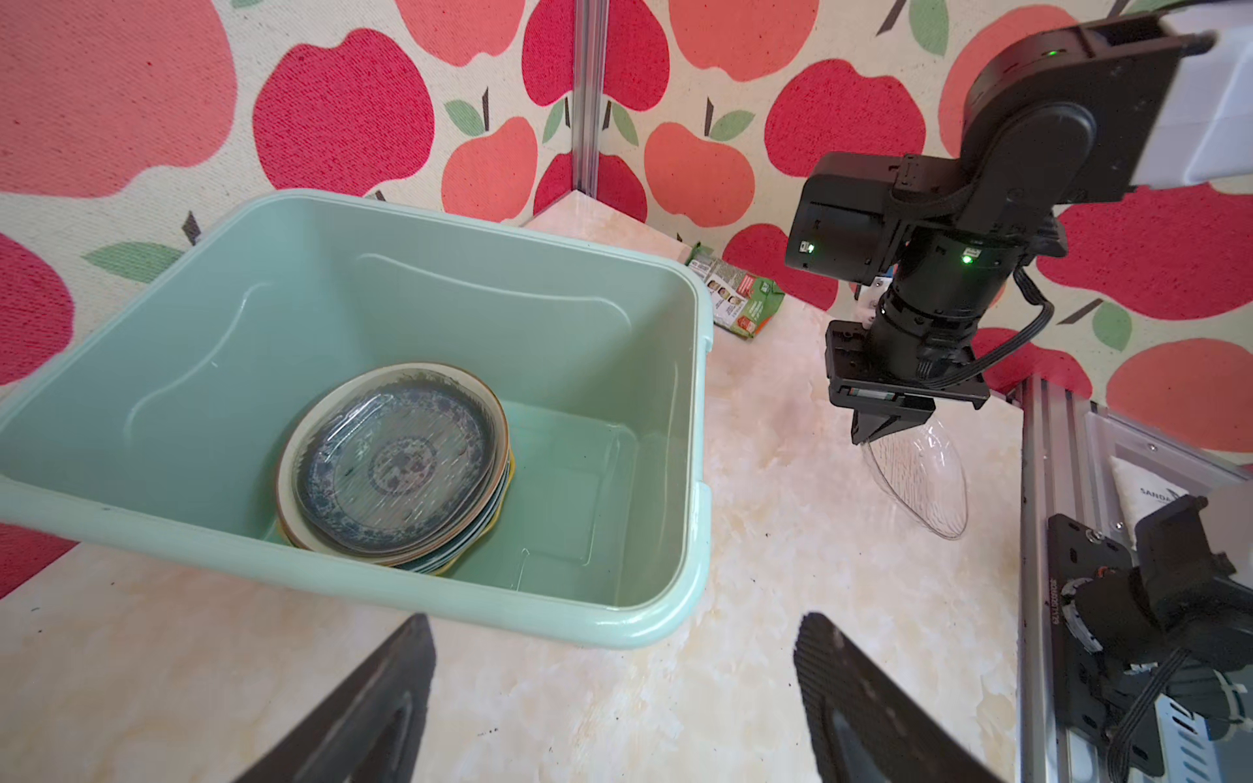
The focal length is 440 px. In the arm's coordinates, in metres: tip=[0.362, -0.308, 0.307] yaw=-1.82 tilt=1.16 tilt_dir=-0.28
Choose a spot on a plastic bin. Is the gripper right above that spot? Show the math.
Plastic bin: at (328, 286)
Going straight down, the gripper lands at: (586, 731)
Offset right in the picture ≈ -0.240 m
Offset up in the picture ≈ 0.290 m
Picture right, in the arm's axes = (cos(yaw), sin(yaw)) = (cos(-1.82), sin(-1.82)) = (-0.247, -0.969)
Picture up, in the arm's axes = (-sin(yaw), cos(yaw)) = (0.969, -0.247)
Move = offset right · picture right + offset up · picture up = -0.240 · (-0.247, -0.969) + 0.290 · (0.969, -0.247) = (0.340, 0.161) m
Target = tip + move = (0.362, -0.308) + (0.340, 0.161) = (0.702, -0.147) m
Length of the move = √(0.340² + 0.161²) = 0.376 m
Lined up (within 0.02 m)? 0.376 ≥ 0.02, so no
